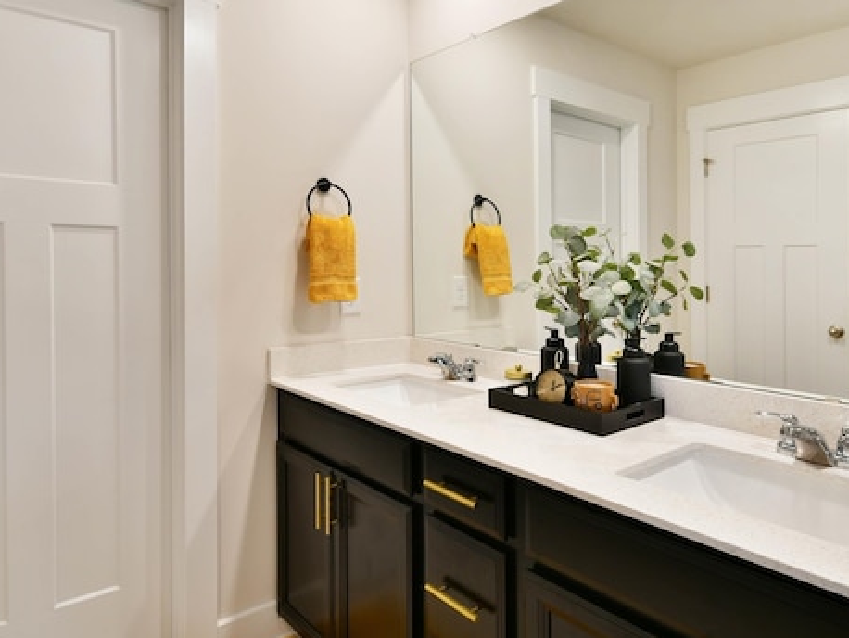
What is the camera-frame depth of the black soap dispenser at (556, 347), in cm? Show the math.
Edge pixels: (554, 328), (554, 369)
Actual size across the line of sight: about 11.6 cm
Size in the image = 369 - 328 = 41 px
Focal length: about 610 px
Depth = focal length * actual size / size in the image = 610 * 11.6 / 41 = 172.6 cm
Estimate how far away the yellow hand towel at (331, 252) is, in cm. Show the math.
Edge pixels: (330, 215), (333, 302)
Actual size across the line of sight: about 29.5 cm
Size in the image = sqrt((333 - 330)^2 + (302 - 215)^2) = 87 px
Depth = focal length * actual size / size in the image = 610 * 29.5 / 87 = 206.8 cm
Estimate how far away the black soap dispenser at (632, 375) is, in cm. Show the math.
Edge pixels: (634, 334), (633, 404)
Actual size across the line of sight: about 17.4 cm
Size in the image = sqrt((634 - 633)^2 + (404 - 334)^2) = 70 px
Depth = focal length * actual size / size in the image = 610 * 17.4 / 70 = 151.6 cm
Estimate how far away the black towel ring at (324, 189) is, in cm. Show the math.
Edge pixels: (305, 201), (352, 201)
Actual size across the line of sight: about 16.4 cm
Size in the image = 352 - 305 = 47 px
Depth = focal length * actual size / size in the image = 610 * 16.4 / 47 = 212.9 cm
